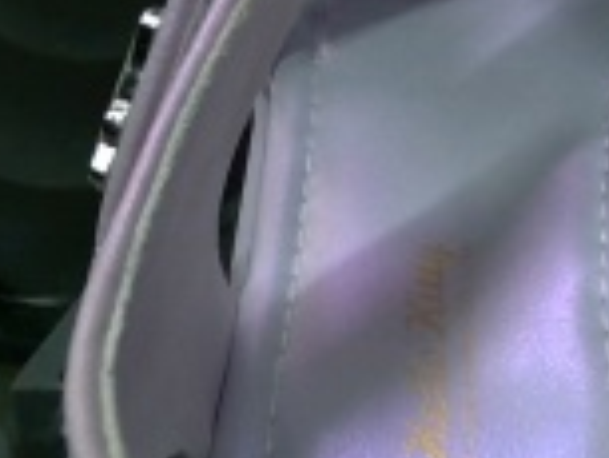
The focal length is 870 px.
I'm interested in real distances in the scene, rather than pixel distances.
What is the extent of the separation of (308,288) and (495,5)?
0.048 meters

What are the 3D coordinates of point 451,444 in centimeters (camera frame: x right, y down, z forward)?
(1.5, 2.1, 8.4)

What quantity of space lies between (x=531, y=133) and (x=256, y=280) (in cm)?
3.7

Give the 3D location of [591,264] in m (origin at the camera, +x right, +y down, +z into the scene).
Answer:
(0.032, 0.004, 0.093)

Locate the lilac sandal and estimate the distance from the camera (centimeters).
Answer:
(511, 316), 9.1 centimeters

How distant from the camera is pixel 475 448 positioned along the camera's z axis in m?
0.084

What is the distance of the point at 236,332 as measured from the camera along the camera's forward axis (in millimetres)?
94

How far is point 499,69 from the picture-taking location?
0.109 meters

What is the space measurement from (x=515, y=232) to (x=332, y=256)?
2.1 centimetres

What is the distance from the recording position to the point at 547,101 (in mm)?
106

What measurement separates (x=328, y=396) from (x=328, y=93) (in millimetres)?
41

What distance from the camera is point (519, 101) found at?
0.106 metres

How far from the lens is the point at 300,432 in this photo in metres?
0.087

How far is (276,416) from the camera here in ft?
0.290

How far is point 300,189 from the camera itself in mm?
103
